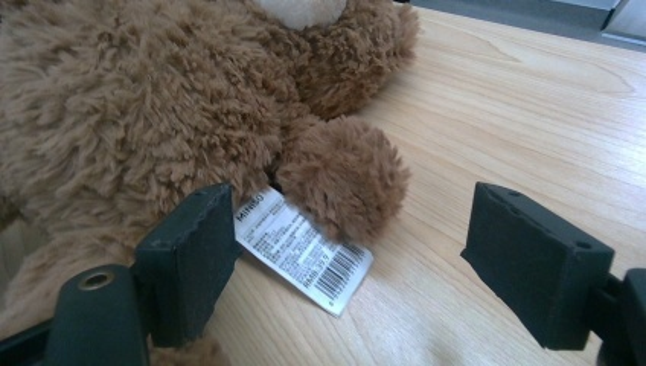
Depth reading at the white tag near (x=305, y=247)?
~16.6 centimeters

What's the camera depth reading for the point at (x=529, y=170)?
~18.8 centimeters

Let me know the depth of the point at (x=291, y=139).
~18.0 centimeters

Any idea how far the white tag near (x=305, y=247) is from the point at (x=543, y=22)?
~161.7 centimeters

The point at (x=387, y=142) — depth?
~14.7 centimeters

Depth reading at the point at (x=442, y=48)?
~27.6 centimeters

